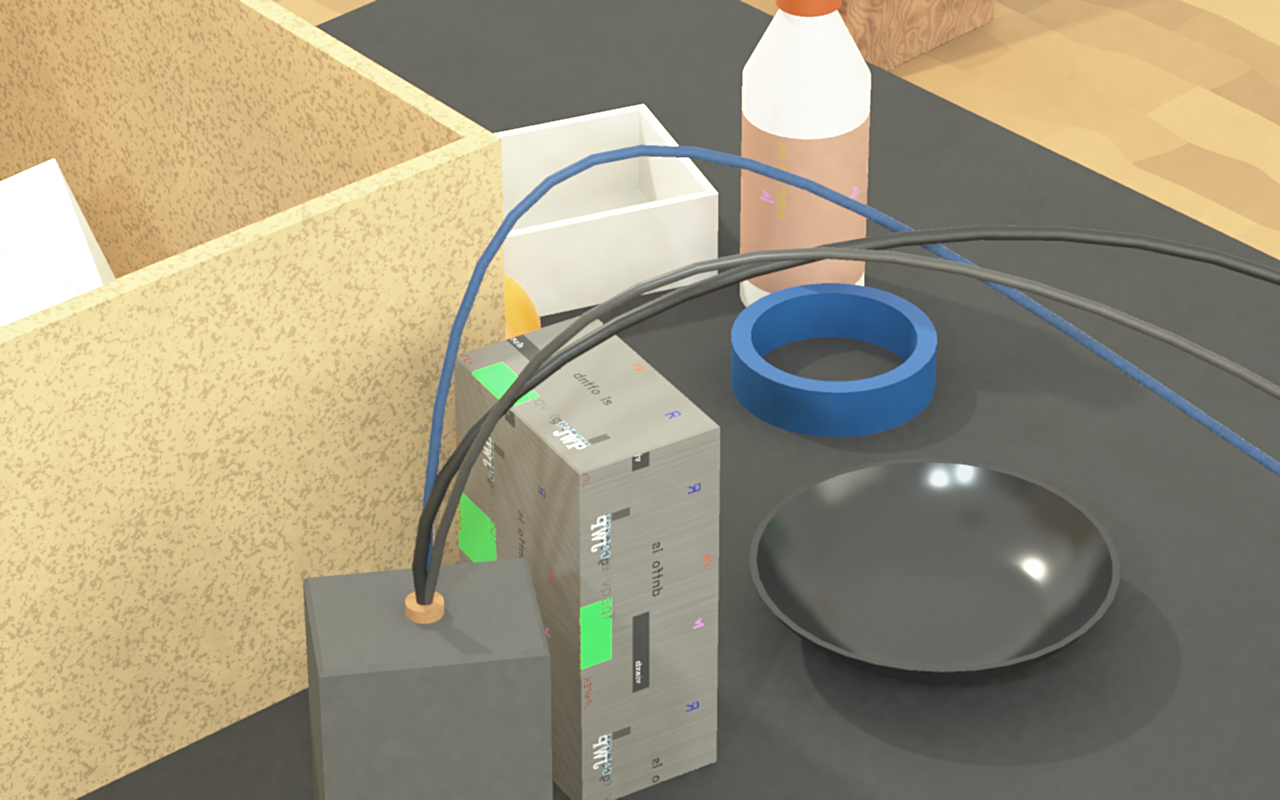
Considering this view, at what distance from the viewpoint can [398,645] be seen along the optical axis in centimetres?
153.5

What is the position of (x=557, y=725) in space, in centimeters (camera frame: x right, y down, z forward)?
(-3.3, 12.9, 170.7)

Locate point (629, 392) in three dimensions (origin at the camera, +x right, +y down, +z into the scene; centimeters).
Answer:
(-0.4, -0.3, 166.8)

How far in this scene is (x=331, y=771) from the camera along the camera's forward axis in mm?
1545

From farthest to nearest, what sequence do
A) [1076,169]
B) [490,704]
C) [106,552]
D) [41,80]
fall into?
[1076,169], [41,80], [106,552], [490,704]

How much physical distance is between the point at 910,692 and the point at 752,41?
568 millimetres

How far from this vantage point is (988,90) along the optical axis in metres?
3.481

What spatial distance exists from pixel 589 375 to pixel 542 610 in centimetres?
9.4

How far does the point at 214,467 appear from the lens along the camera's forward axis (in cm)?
169.0

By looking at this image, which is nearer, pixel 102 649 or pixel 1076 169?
pixel 102 649

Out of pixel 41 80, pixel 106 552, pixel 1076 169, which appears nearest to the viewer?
pixel 106 552

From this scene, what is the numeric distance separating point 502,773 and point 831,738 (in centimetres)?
23.1

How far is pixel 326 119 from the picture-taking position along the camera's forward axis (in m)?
1.797

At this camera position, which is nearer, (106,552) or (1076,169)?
(106,552)

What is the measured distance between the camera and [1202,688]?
177.9 centimetres

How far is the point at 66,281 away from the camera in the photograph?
69.96 inches

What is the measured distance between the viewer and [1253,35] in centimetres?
356.0

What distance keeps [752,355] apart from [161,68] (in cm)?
29.5

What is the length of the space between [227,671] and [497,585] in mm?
217

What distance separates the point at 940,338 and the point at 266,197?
0.340 metres

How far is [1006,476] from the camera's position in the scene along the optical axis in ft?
6.089

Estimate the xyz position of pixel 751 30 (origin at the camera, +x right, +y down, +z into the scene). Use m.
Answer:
(0.058, -0.194, 2.261)
